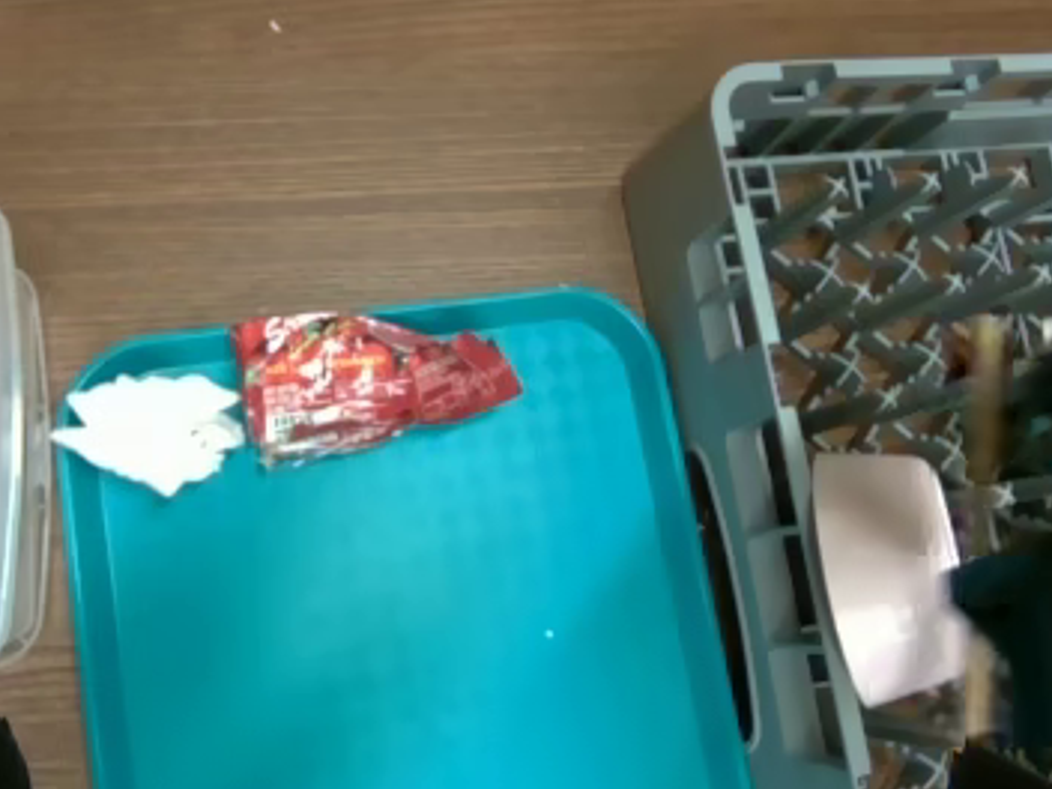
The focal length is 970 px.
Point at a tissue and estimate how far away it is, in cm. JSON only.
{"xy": [159, 434], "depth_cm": 44.9}
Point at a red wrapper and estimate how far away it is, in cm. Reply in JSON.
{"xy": [351, 378], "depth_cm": 47.2}
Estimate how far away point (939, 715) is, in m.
0.523
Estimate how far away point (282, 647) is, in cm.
46.9
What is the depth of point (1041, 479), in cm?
51.5
